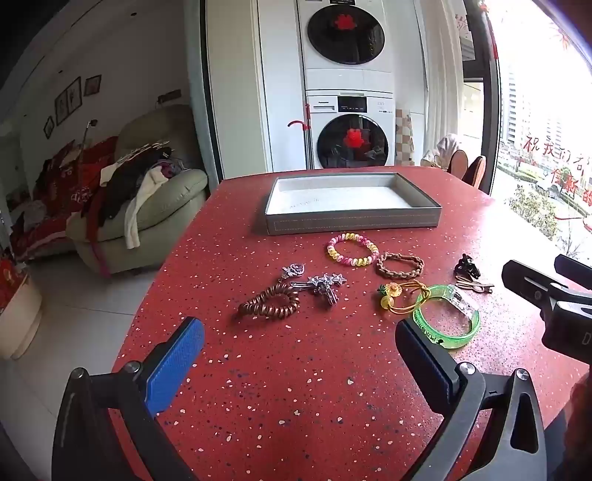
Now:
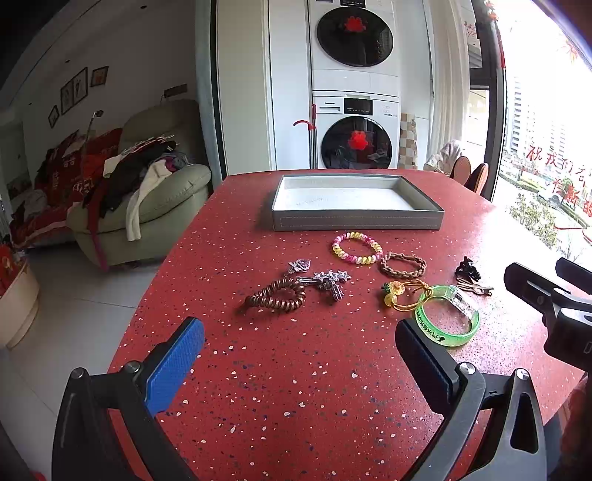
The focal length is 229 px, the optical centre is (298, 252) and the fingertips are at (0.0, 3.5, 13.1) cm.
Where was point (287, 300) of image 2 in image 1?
[281, 307]
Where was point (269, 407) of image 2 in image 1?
[264, 415]
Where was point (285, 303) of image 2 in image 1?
[279, 310]
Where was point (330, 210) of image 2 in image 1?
[325, 211]
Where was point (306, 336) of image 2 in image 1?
[301, 343]
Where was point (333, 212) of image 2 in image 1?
[328, 214]
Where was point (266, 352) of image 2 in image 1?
[261, 360]
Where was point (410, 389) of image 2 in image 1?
[407, 394]
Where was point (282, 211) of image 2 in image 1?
[276, 215]
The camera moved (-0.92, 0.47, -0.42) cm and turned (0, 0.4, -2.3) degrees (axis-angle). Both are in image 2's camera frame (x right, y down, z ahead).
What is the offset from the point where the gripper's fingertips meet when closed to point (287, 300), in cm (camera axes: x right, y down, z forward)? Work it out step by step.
Match in image 1: (281, 307)
Lens distortion: small
Corrected for the turn = (281, 307) rotated by (0, -0.4, 2.3) degrees = (277, 306)
Parallax in x = 277 - 287 = -10 px
Pixels from centre = 277 - 298 = -21 px
Depth = (focal length * move right - pixels from centre * move ahead) / parallax = (229 * (-0.92) - (-21) * (-0.42)) / (-10) = (-210.68 - 8.82) / (-10) = -219.5 / (-10) = 21.9 cm
Right of the camera = (x - centre x) * depth / focal length = (287 - 298) * 21.9 / 229 = -1.1 cm
Down from the camera = (y - centre y) * depth / focal length = (300 - 252) * 21.9 / 229 = 4.6 cm
Offset = (right, down, depth) - fingertips = (-1.1, 4.6, 21.9) - (0.0, 3.5, 13.1) = (-1.1, 1.1, 8.8) cm
Between the fingers? no
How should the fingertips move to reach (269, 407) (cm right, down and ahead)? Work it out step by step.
Match in image 1: (264, 415)
Lens distortion: too large to triangulate
Depth: about 14.2 cm
Right of the camera: about -2.2 cm
Down from the camera: about 11.5 cm
Offset = (right, down, depth) - fingertips = (-2.2, 11.5, 14.2) - (0.0, 3.5, 13.1) = (-2.2, 8.0, 1.1) cm
Between the fingers? no
